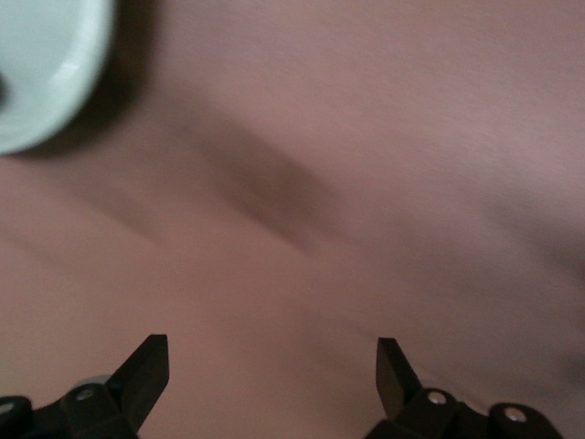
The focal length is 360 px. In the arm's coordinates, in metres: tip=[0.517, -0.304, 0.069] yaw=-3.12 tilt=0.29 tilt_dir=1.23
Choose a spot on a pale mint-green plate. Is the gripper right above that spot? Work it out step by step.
Pale mint-green plate: pixel (53, 40)
Where the gripper would land: (291, 280)
Gap right in the picture ≈ -0.123 m
Gap up in the picture ≈ 0.144 m
Picture right, in the arm's axes = (cos(yaw), sin(yaw)) = (cos(-3.12), sin(-3.12)) = (-1.000, -0.022)
Picture up, in the arm's axes = (-sin(yaw), cos(yaw)) = (0.022, -1.000)
Move = gap right × picture right + gap up × picture up = -0.123 × (-1.000, -0.022) + 0.144 × (0.022, -1.000) = (0.126, -0.141) m
Target = tip + move = (0.517, -0.304) + (0.126, -0.141) = (0.643, -0.445) m
Distance to move = √(0.126² + (-0.141)²) = 0.189 m
Lined up (within 0.02 m)? 0.189 ≥ 0.02, so no
